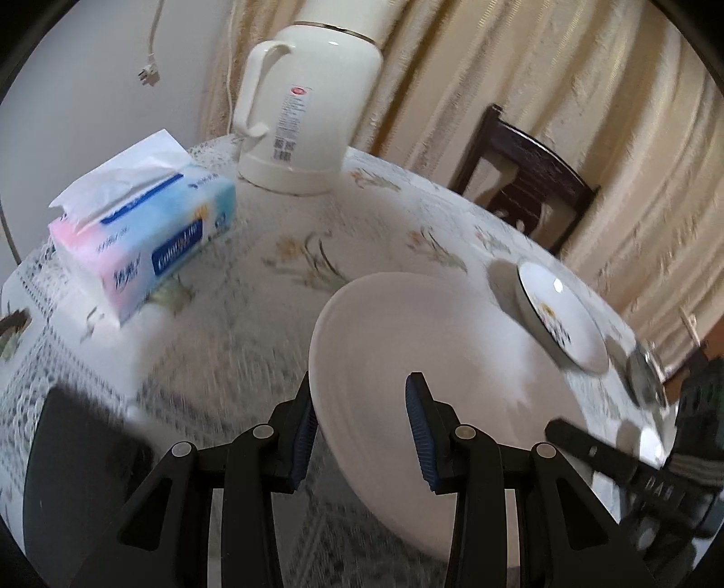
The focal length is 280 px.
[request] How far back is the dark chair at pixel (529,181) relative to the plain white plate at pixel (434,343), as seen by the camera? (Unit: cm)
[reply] 42.3 centimeters
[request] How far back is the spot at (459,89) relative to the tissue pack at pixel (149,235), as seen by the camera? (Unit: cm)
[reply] 39.5 centimeters
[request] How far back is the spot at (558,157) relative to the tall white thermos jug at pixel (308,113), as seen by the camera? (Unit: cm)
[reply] 32.3 centimeters
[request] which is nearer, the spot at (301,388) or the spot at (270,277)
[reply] the spot at (301,388)
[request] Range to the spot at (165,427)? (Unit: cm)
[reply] 10.1 centimeters
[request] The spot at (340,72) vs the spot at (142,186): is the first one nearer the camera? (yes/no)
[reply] no
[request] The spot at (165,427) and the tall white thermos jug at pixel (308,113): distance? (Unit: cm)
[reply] 26.6 centimeters
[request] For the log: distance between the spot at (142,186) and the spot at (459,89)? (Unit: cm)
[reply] 71.8 centimeters
